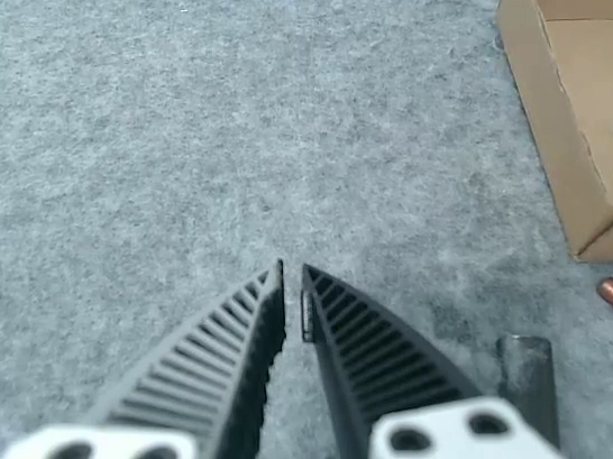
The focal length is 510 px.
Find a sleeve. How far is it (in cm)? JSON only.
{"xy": [528, 370], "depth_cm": 16.4}
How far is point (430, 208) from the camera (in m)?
0.20
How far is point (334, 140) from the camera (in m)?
0.21
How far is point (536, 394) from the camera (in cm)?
16.1
